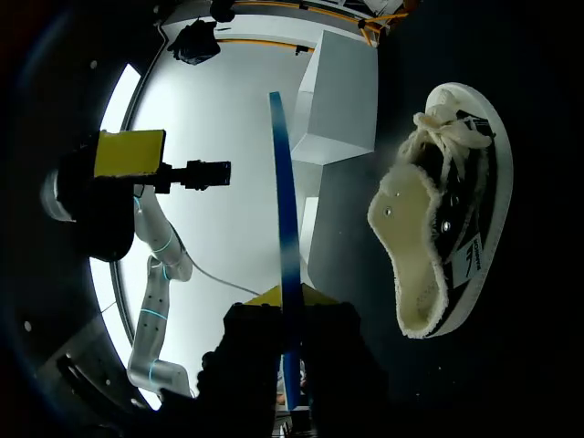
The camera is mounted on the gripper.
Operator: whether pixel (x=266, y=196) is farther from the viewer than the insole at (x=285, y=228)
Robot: yes
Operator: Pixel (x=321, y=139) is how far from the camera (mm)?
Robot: 338 millimeters
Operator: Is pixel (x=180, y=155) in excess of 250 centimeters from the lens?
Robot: no
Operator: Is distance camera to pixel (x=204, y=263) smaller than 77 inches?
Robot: yes
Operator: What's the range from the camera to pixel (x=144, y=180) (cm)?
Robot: 15.1 centimeters
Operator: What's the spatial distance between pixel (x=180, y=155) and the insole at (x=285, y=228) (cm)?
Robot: 166.8 centimeters
